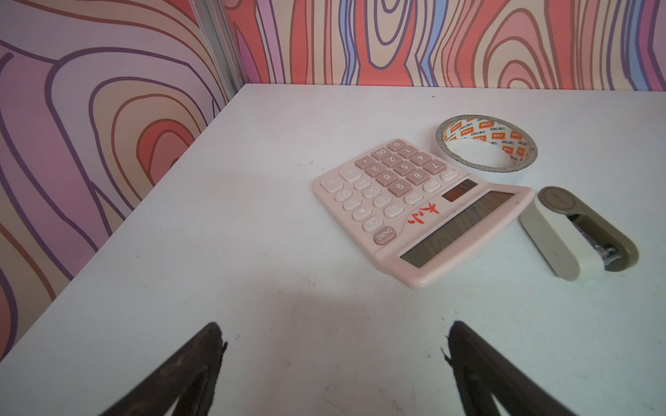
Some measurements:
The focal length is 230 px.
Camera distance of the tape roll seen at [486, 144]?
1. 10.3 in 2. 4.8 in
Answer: 1
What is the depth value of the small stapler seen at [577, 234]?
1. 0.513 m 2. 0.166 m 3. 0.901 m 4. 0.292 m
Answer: 2
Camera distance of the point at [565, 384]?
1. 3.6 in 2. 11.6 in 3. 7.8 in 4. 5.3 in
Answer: 4
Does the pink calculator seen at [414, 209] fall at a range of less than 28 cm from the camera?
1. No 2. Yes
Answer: 2
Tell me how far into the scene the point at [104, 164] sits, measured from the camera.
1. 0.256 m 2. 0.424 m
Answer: 1
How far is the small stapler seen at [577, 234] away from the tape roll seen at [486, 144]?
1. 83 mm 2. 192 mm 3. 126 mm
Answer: 3
